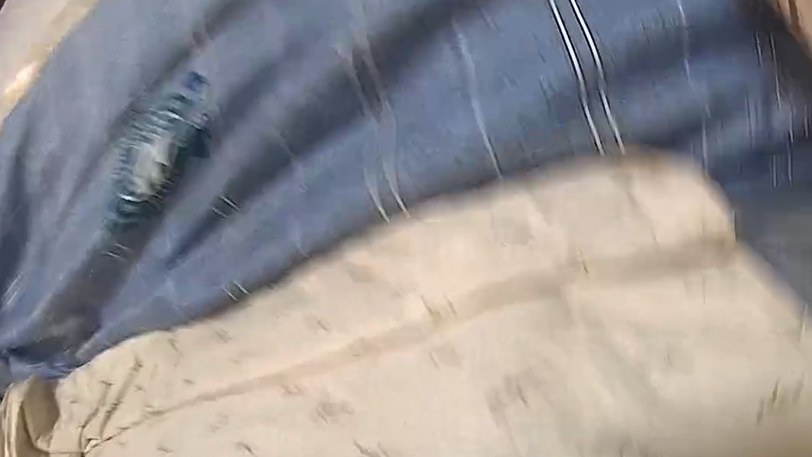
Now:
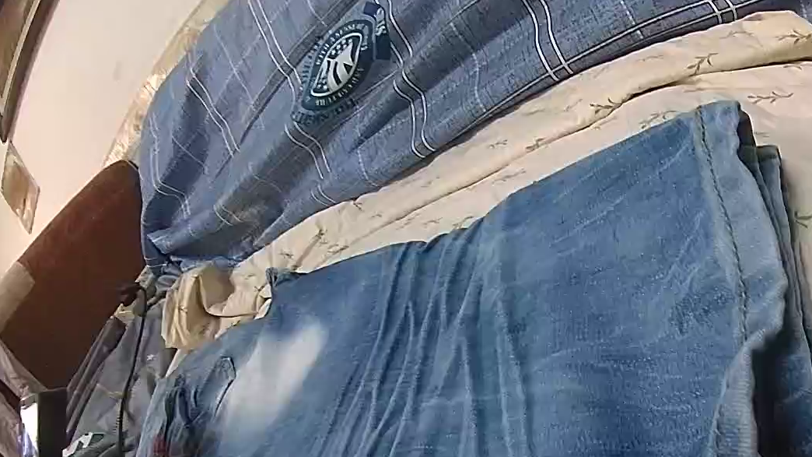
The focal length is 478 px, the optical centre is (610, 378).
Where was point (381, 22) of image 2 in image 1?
[204, 106]
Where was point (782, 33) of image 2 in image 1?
[685, 219]
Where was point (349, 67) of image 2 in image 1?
[164, 167]
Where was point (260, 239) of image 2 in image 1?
[80, 352]
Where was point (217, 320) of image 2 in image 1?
out of view
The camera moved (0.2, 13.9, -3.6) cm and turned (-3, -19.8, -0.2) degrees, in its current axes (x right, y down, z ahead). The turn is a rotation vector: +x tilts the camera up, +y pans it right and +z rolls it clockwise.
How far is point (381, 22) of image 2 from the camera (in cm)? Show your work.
In image 1: (204, 106)
Lens distortion: too large to triangulate
Estimated depth ≈ 35.9 cm
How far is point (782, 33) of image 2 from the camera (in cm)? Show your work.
In image 1: (685, 219)
Lens distortion: too large to triangulate
Estimated depth ≈ 24.3 cm
